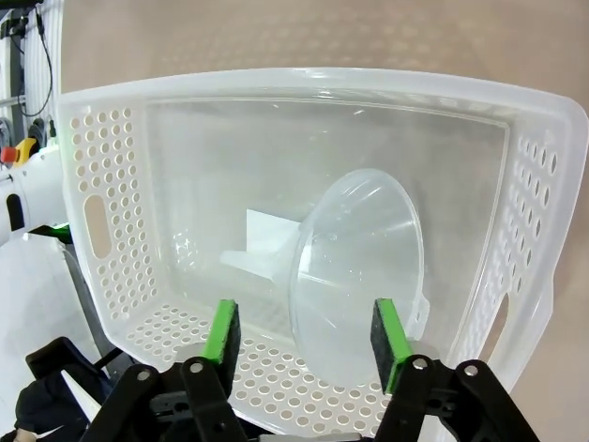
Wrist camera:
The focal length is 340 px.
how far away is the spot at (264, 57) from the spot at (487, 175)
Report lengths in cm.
The distance from the spot at (487, 175) to the spot at (264, 57) is 15 cm.
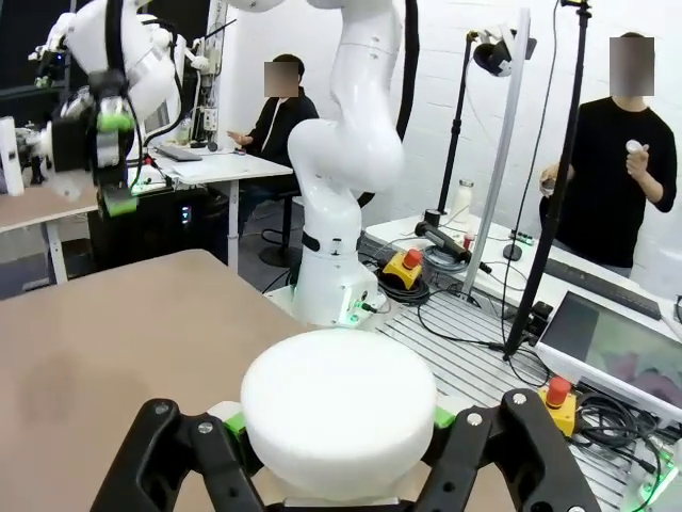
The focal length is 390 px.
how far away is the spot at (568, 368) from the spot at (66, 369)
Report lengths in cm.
The distance from the spot at (66, 369) to the spot at (568, 368) is 84 cm.
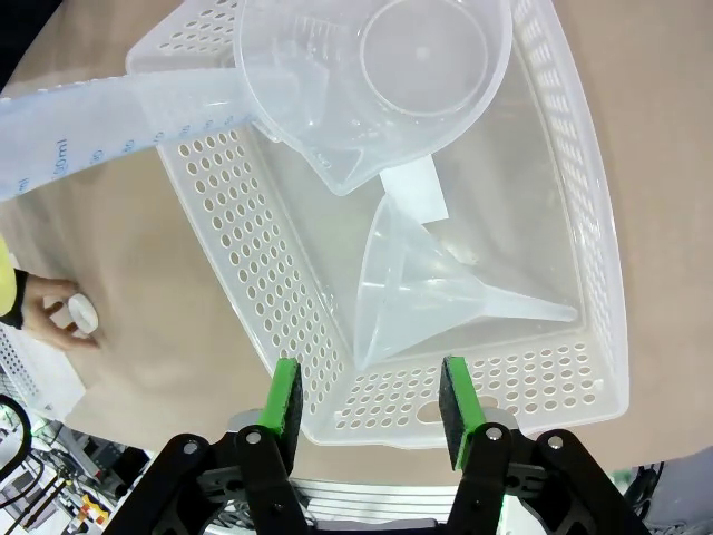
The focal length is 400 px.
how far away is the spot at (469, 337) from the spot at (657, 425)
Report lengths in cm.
The distance from the spot at (657, 425) to the spot at (469, 337) is 20 cm.
